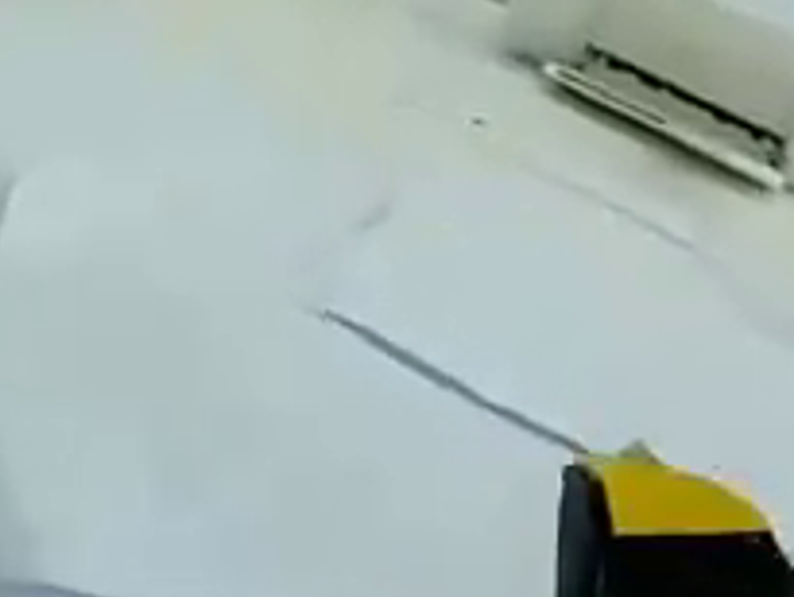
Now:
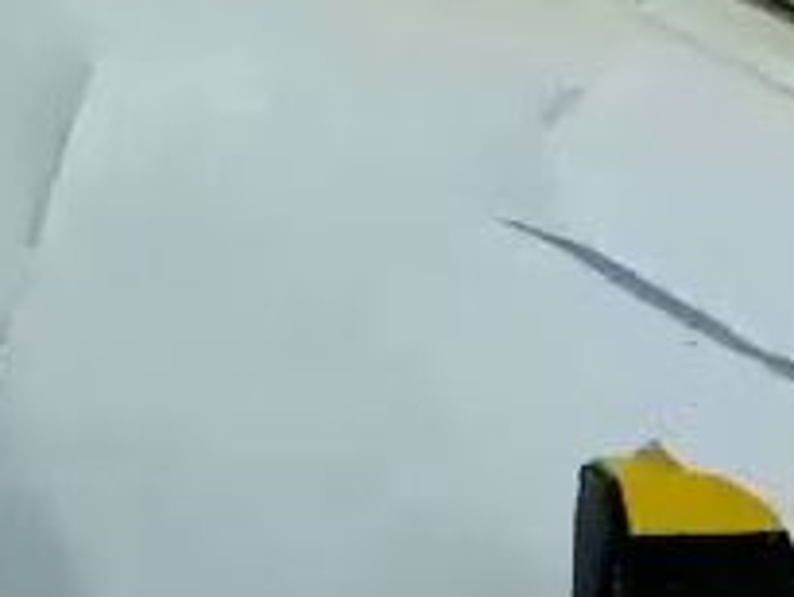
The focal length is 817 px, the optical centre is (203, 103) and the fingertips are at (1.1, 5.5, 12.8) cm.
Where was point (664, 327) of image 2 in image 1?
[445, 401]
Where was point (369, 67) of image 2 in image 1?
[235, 186]
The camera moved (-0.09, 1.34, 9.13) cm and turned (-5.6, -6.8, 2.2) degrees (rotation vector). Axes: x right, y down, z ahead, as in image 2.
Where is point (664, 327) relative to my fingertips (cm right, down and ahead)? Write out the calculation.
In image 1: (445, 401)
Lens distortion: too large to triangulate
Depth ≈ 18.2 cm
Right of the camera ≈ 12.0 cm
Down from the camera ≈ 5.8 cm
Offset = (right, down, depth) - fingertips = (12.0, 5.8, 18.2) - (1.1, 5.5, 12.8) = (10.9, 0.3, 5.4) cm
Would the fingertips close on that exact spot? no
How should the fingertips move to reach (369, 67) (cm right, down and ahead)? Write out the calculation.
In image 1: (235, 186)
Lens distortion: too large to triangulate
Depth ≈ 29.8 cm
Right of the camera = (x - centre x) · depth / focal length = (369 - 203) · 29.8 / 817 = 6.1 cm
Down from the camera = (y - centre y) · depth / focal length = (67 - 103) · 29.8 / 817 = -1.3 cm
Offset = (right, down, depth) - fingertips = (6.1, -1.3, 29.8) - (1.1, 5.5, 12.8) = (5.0, -6.8, 17.0) cm
Would the fingertips close on that exact spot? no
